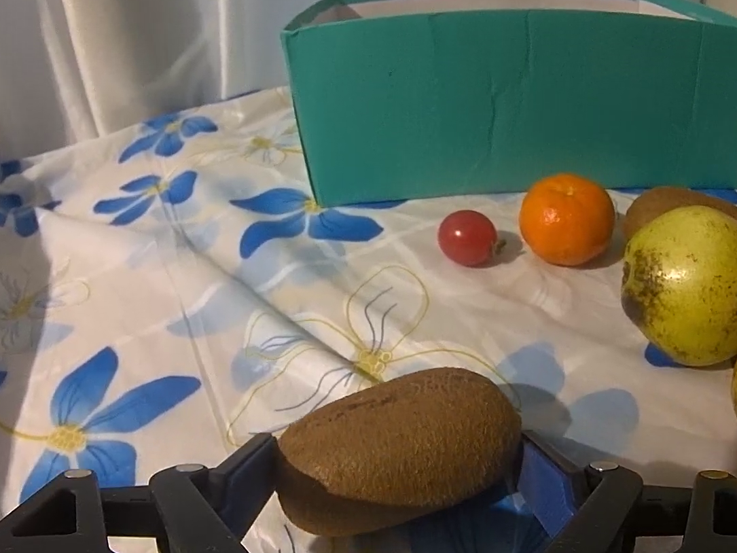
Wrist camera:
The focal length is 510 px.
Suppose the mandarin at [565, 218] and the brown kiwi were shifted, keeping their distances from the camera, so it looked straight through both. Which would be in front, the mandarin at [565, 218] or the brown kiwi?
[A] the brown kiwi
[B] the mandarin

A

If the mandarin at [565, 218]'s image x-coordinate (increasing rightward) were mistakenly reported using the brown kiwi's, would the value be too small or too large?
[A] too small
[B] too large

A

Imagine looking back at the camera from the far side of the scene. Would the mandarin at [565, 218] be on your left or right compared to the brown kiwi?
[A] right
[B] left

B

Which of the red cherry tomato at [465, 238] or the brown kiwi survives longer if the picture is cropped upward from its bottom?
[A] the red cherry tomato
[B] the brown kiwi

A

